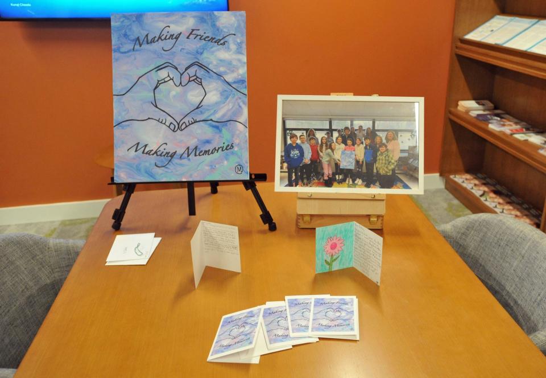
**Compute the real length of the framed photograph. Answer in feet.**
about 1.4 ft

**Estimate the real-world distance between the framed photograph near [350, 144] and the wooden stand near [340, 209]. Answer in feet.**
about 0.6 ft

